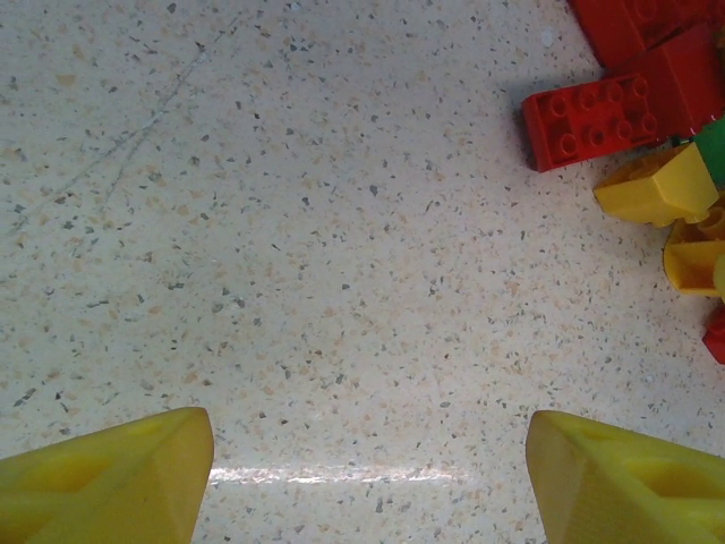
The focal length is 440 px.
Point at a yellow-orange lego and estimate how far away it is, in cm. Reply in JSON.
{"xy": [665, 186], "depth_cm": 18.5}
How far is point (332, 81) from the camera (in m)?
0.17
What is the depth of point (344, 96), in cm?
17.2
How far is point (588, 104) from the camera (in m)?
0.19
